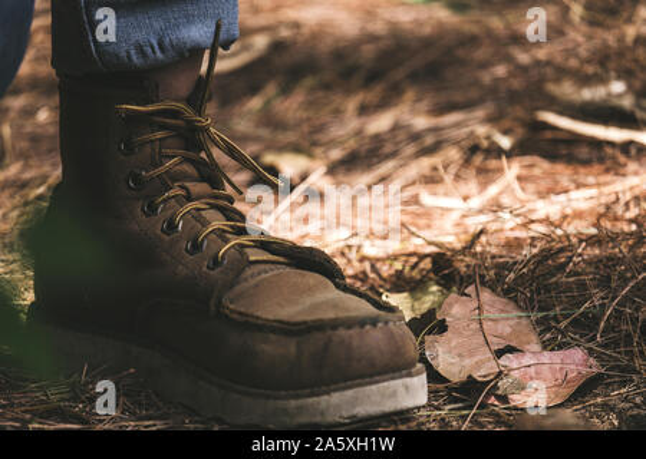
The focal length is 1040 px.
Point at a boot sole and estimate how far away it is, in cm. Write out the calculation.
Location: (240, 396)
Endpoints: (33, 324), (421, 405)
Apparent size = sqrt((421 - 33)**2 + (405 - 324)**2) = 396 px
Real size ~ 23.5 cm
Depth = focal length * real size / apparent size = 1040 * 23.5 / 396 = 61.7 cm
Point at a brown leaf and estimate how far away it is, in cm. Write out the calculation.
Location: (470, 337)
Endpoints: (428, 357), (526, 316)
Apparent size = sqrt((526 - 428)**2 + (357 - 316)**2) = 106 px
Real size ~ 7.1 cm
Depth = focal length * real size / apparent size = 1040 * 7.1 / 106 = 69.7 cm
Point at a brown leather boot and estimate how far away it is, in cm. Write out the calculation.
Location: (200, 270)
Endpoints: (62, 138), (369, 416)
Apparent size = sqrt((369 - 62)**2 + (416 - 138)**2) = 414 px
Real size ~ 26.4 cm
Depth = focal length * real size / apparent size = 1040 * 26.4 / 414 = 66.3 cm
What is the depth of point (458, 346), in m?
0.687
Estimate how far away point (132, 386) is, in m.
0.665
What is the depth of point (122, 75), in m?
0.666
